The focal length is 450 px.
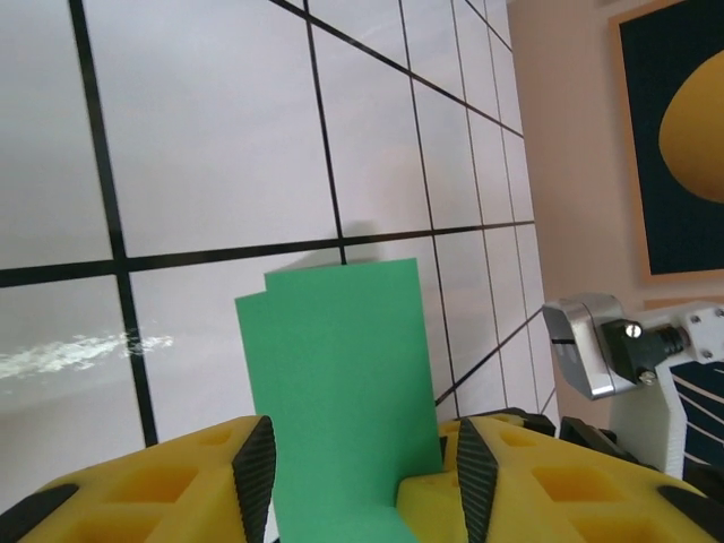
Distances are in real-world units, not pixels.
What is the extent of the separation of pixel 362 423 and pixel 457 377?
12.6 centimetres

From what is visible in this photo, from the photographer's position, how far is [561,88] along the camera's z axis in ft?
1.831

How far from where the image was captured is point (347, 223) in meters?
0.206

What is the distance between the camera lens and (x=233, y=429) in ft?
0.272

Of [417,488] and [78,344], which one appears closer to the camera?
[78,344]

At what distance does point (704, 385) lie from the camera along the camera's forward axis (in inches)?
20.36

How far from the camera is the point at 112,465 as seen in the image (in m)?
0.069

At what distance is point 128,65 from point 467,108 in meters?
0.296

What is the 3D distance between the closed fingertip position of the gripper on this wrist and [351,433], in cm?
9.3

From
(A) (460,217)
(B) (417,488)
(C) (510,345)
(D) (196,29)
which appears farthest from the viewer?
(C) (510,345)

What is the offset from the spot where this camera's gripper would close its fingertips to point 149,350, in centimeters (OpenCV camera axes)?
(-5.9, -1.3, 2.8)

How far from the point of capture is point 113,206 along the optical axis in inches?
4.61

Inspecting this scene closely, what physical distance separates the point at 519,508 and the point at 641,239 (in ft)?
1.873

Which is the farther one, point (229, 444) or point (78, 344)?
point (78, 344)

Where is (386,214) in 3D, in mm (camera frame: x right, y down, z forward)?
(14, -32, 237)

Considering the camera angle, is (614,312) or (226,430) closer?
(226,430)

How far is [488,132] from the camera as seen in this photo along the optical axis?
407 mm

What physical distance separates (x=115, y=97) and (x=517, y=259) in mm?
399

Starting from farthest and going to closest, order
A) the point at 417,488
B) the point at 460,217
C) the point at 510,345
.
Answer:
the point at 510,345
the point at 460,217
the point at 417,488

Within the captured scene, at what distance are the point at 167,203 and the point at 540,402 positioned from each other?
0.447 meters

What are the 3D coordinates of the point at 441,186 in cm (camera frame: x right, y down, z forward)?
(5.5, -6.0, 30.3)

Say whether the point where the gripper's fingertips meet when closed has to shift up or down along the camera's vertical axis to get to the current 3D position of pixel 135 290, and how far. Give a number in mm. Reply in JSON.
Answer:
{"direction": "up", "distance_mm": 30}

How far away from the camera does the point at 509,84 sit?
1.610ft

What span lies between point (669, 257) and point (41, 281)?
60.7 cm

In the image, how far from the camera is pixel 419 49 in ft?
0.965

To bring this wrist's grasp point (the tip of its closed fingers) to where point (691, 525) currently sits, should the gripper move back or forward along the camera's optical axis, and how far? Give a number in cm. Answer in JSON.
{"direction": "back", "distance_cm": 3.9}

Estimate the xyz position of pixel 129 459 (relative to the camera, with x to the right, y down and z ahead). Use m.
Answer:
(-0.037, 0.030, 0.071)
